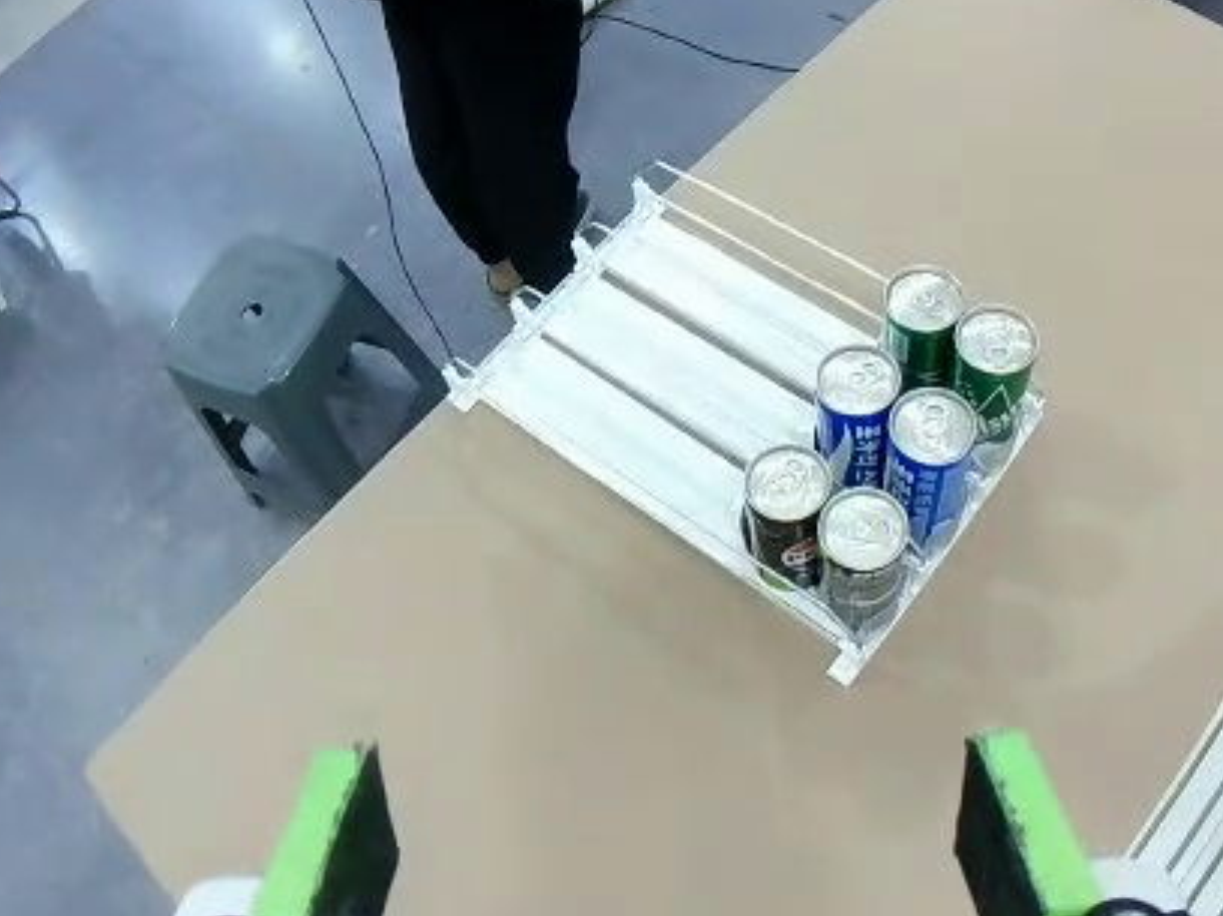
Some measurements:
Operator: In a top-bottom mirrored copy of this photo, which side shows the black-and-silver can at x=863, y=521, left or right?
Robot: Right.
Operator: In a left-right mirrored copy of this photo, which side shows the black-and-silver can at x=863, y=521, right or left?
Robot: Left.
